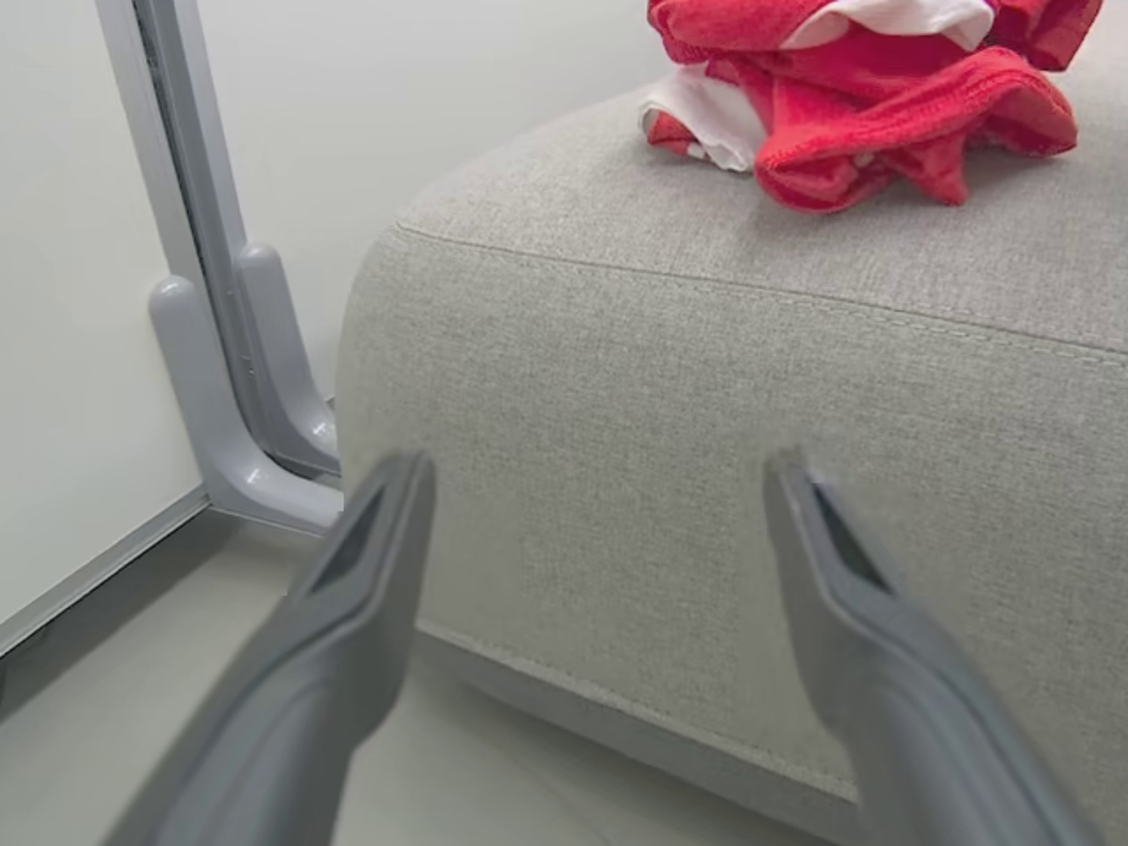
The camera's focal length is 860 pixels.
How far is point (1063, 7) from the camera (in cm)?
34.6
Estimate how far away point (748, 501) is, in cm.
32.9
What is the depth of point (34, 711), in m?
0.579
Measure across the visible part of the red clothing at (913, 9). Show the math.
Real size ≈ 18.5 cm
Endpoints: (647, 9), (1100, 9)
Size in pixels = 1100 − 647 = 453 px
